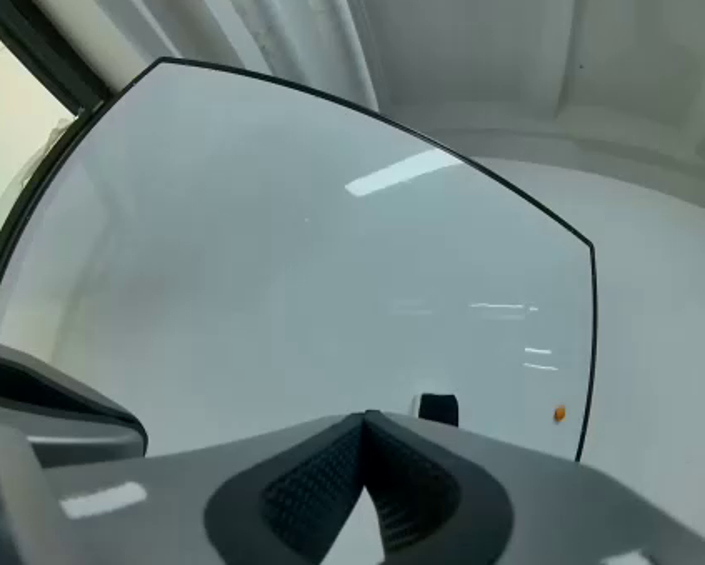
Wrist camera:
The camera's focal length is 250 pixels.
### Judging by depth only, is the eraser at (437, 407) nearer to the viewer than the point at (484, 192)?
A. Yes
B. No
A.

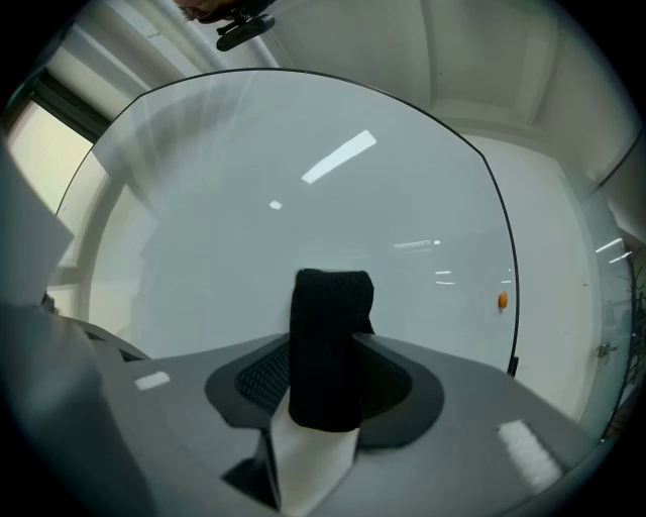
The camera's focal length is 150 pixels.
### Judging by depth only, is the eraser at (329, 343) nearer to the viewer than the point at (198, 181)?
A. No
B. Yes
B.

